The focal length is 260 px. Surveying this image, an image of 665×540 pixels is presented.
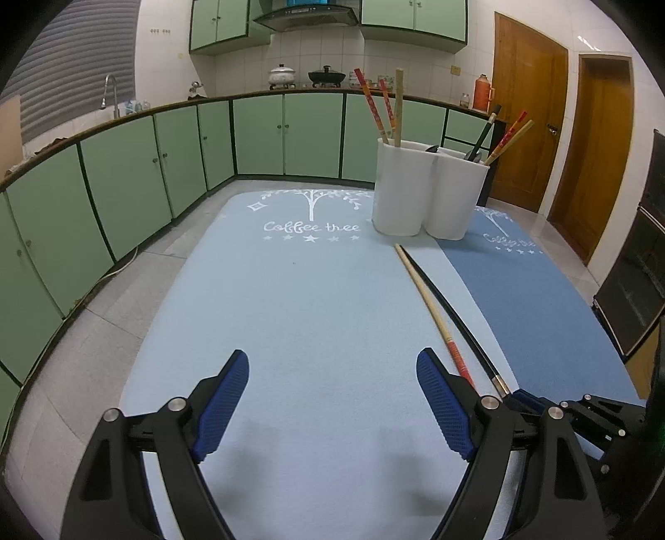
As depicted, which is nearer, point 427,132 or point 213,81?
point 427,132

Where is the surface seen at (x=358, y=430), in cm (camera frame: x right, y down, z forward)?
(1.7, 9.7, 14.7)

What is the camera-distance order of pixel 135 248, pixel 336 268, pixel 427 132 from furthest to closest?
pixel 427 132 → pixel 135 248 → pixel 336 268

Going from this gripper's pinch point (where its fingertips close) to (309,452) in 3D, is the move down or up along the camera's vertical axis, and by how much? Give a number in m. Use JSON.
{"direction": "down", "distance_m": 0.072}

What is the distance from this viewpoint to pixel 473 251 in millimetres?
323

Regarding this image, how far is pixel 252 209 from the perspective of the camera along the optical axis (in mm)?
381

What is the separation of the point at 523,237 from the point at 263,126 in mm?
1967

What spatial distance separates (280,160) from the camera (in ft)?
6.132

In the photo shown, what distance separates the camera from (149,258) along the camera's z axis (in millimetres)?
1124

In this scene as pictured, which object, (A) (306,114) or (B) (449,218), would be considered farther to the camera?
(A) (306,114)

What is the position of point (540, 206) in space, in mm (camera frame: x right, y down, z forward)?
(2269, -832, 1997)

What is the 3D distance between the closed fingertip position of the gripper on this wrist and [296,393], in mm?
62

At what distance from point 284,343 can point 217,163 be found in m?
1.990

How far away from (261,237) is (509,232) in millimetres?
428

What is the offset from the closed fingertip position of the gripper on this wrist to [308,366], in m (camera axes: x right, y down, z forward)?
(-0.018, 0.029, 0.053)

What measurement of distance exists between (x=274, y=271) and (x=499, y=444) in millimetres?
250

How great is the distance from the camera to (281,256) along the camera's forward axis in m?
0.288

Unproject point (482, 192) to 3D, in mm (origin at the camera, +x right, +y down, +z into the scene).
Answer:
(1178, -702, 1661)

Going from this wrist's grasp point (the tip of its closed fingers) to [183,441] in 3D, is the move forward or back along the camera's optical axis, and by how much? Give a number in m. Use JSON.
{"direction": "back", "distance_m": 0.078}

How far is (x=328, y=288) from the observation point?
0.823 feet

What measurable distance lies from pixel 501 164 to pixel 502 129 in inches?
28.64

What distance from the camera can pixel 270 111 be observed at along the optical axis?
63.03 inches

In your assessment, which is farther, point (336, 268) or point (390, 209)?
point (390, 209)

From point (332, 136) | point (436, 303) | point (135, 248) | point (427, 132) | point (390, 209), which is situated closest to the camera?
point (436, 303)

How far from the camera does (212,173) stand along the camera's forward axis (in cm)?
166.6

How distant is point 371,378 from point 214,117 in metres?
2.047

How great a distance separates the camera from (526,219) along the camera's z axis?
1.822 metres
